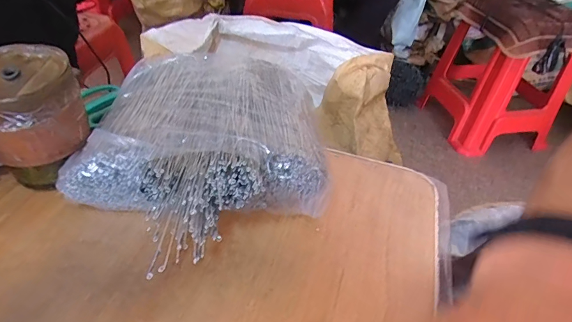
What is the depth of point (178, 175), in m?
0.326
